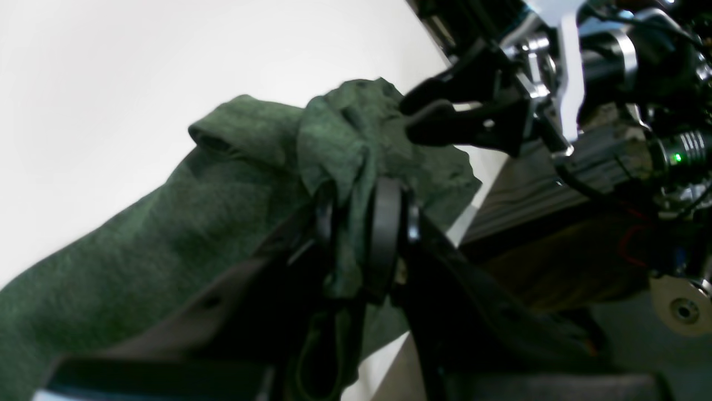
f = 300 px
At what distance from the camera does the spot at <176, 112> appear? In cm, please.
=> 21.9 cm
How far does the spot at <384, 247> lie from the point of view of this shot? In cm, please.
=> 9.2 cm
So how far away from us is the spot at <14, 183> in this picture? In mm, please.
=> 152 mm
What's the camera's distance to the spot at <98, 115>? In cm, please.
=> 18.7 cm
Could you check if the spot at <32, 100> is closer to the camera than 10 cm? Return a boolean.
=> false
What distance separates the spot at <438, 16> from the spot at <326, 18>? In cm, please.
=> 30.7 cm
